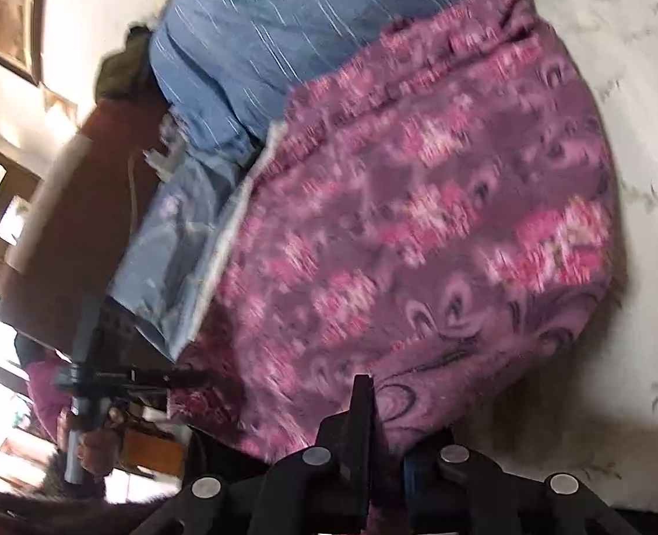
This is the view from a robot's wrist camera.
The z-distance from the camera to point (x=188, y=254) is 28.9 in.
The z-distance from the camera to point (x=210, y=73) is 27.4 in.
The z-distance from the camera to point (x=324, y=69) is 21.7 in.
The z-distance from the camera to point (x=545, y=401) is 4.8 in.
